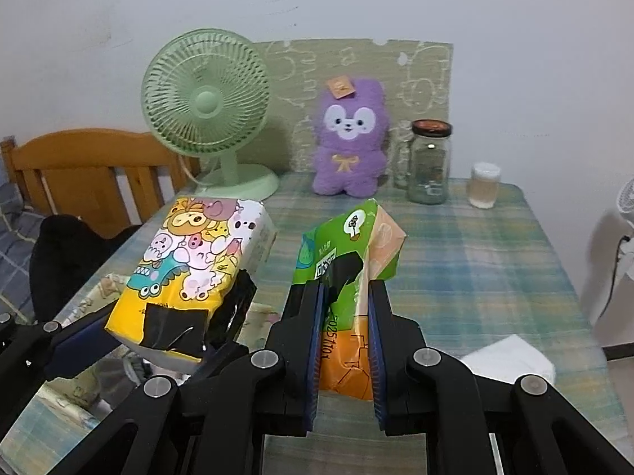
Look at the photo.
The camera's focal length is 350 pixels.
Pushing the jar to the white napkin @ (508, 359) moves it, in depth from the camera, closer
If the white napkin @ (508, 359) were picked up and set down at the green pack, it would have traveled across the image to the left.
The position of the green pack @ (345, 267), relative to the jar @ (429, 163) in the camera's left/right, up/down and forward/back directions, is 15cm to the left, 9cm down and 46cm back.
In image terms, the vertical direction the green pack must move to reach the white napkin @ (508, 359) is down.
